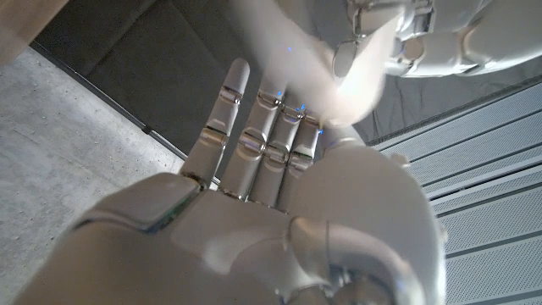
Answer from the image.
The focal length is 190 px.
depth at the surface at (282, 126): 0.123 meters
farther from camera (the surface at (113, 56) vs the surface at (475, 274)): the surface at (475, 274)
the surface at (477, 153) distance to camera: 1.386 meters
